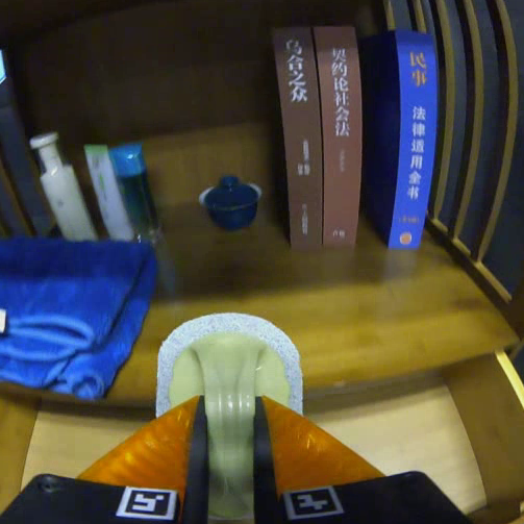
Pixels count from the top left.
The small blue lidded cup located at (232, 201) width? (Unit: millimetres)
Somewhere near 76mm.

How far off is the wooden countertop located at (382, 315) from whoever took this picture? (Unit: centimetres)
Its depth is about 29.1cm.

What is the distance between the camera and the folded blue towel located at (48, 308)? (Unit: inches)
The folded blue towel located at (48, 308) sits about 10.1in away.

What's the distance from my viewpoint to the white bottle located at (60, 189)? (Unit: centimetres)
I'd estimate 39.8cm.

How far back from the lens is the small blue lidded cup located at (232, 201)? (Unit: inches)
It's 16.3in away.

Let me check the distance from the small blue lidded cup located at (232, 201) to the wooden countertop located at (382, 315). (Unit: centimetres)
Around 23.3cm.

